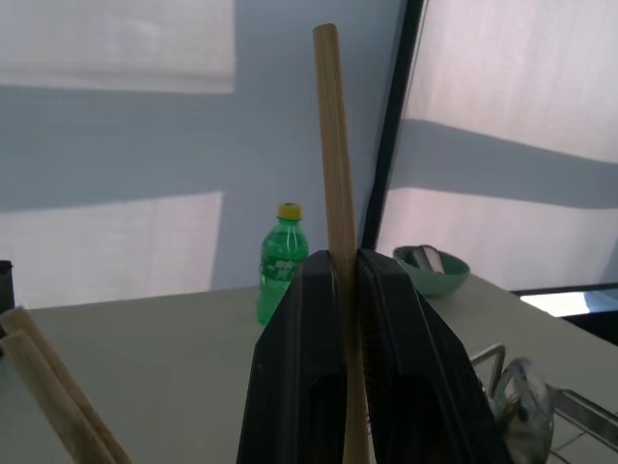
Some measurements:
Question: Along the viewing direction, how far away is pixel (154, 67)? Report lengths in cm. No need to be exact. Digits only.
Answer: 67

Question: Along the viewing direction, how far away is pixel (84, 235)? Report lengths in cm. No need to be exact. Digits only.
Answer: 70

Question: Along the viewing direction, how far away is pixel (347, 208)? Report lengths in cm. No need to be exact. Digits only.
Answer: 10

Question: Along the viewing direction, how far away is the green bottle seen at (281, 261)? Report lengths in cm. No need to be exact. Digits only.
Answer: 51

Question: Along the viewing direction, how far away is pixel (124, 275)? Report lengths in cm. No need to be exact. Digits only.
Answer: 76

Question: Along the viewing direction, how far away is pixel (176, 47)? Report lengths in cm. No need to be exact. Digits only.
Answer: 67

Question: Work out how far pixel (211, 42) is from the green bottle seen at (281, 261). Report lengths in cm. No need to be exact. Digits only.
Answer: 46

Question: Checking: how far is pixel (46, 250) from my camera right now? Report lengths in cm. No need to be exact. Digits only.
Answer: 68

